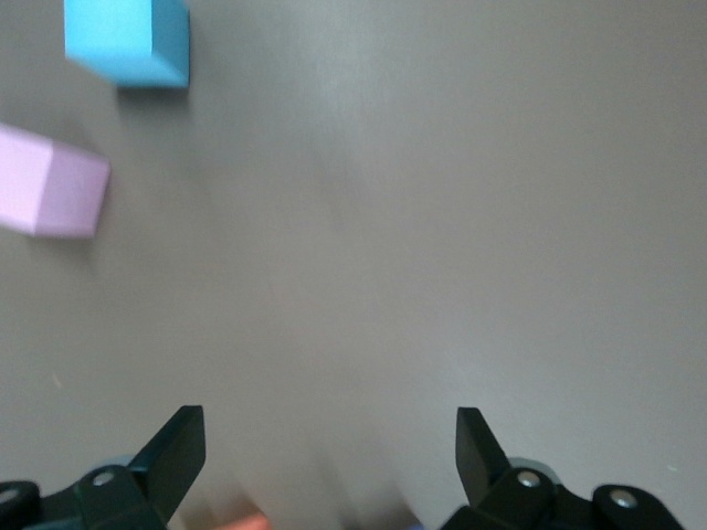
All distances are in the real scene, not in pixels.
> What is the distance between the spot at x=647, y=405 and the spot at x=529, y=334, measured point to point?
~11.6 cm
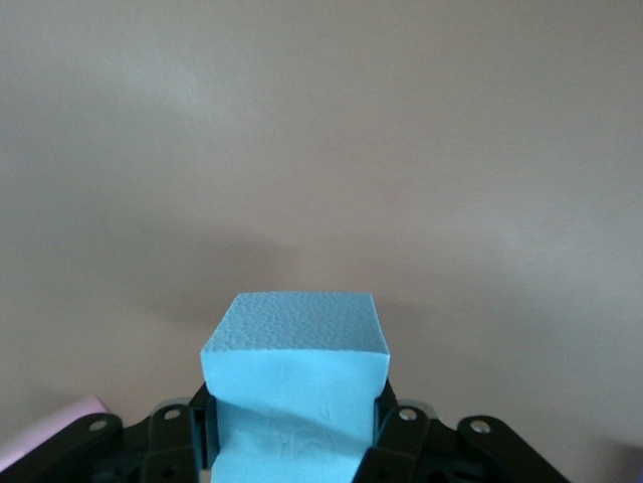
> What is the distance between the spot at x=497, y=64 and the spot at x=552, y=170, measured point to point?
~7.6 cm
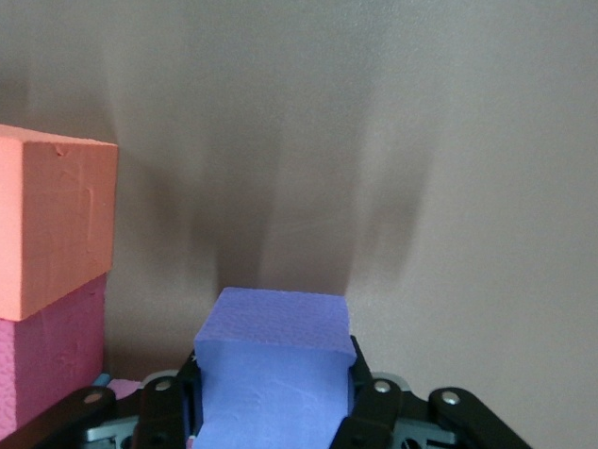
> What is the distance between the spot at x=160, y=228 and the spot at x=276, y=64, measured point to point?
~9.4 cm
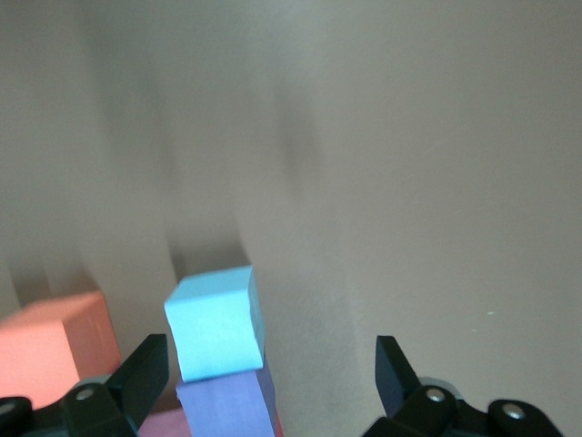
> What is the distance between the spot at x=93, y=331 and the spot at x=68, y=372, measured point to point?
~3.5 cm
